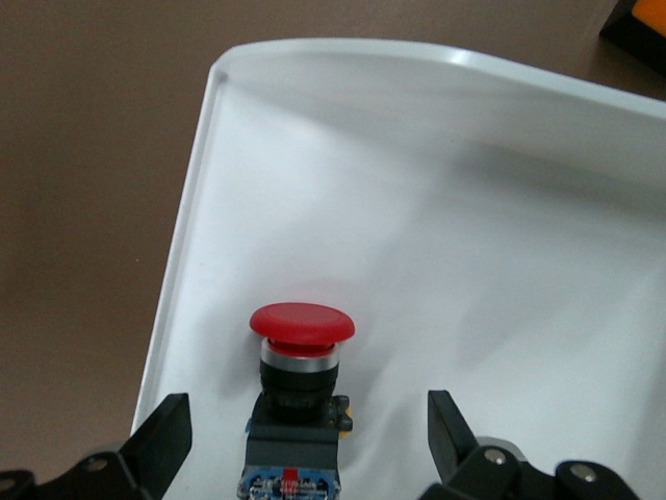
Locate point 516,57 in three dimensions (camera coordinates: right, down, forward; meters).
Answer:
(0.141, -0.151, 0.312)

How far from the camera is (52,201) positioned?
11.91 inches

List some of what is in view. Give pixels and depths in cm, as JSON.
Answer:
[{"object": "button", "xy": [299, 396], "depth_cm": 14.2}]

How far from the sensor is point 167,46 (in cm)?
29.9

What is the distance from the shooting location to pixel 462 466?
4.03 inches

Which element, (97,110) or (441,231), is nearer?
(441,231)

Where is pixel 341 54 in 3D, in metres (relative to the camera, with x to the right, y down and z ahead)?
(0.002, -0.057, 0.116)

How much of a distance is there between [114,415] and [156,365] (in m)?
0.196

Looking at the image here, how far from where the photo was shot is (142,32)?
0.975 feet

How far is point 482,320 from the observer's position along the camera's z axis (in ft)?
0.585

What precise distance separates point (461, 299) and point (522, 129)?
2.89 inches

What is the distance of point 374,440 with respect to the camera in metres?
0.179

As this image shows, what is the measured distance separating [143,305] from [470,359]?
24.9 cm

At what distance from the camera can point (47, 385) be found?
12.30 inches

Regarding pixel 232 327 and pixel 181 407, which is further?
pixel 232 327

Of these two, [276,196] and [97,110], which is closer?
[276,196]

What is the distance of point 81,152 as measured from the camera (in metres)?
0.301

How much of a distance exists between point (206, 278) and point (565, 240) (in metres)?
0.159
